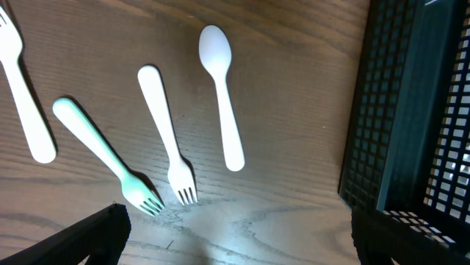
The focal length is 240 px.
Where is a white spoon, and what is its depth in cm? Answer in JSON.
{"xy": [214, 46], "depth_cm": 25.3}
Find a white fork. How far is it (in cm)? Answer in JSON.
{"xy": [180, 175], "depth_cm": 27.0}
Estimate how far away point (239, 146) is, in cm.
27.5
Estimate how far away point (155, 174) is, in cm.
27.0
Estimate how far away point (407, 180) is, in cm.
30.0
